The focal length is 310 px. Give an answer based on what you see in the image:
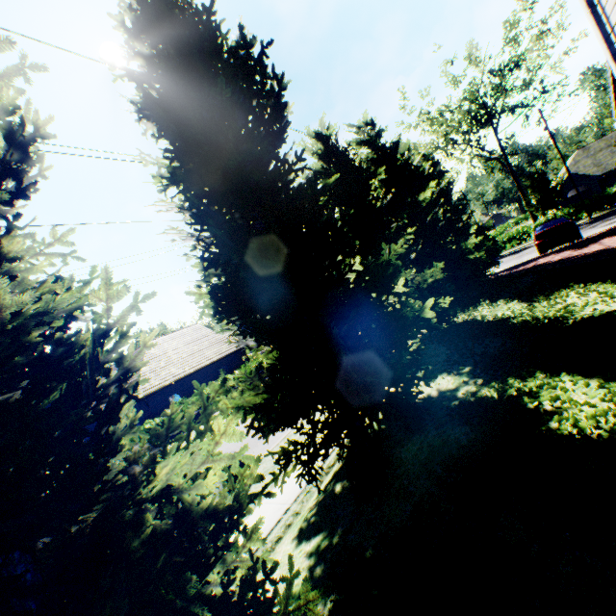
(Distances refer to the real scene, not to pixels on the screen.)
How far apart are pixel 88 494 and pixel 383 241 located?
10542 millimetres

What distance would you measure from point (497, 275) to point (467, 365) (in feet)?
28.9

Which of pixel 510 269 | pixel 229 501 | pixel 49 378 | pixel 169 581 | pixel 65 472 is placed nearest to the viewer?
pixel 169 581

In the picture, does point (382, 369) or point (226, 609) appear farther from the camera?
point (382, 369)

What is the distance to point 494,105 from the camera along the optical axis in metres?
33.1

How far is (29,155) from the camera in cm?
367

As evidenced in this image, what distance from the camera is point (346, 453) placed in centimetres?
757

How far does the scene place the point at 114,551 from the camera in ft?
10.1

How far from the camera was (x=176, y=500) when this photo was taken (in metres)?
3.34

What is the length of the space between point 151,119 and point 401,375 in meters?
8.10

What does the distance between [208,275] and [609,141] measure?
56.8 meters

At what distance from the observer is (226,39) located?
674cm

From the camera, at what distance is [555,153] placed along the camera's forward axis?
72938 millimetres

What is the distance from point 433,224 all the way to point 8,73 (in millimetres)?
16081

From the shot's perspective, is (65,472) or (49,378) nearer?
(65,472)

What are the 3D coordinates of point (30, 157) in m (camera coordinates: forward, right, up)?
(3.69, -3.33, 1.80)

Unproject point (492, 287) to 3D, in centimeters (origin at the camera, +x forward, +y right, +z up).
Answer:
(1230, 736, 83)

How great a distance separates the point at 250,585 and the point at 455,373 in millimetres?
6600

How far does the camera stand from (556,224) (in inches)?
643

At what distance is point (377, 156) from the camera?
50.1 ft

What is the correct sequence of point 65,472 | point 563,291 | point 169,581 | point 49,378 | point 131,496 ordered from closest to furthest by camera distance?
point 169,581 < point 65,472 < point 131,496 < point 49,378 < point 563,291

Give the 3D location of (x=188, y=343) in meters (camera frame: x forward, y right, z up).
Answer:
(29.92, -11.64, -3.41)
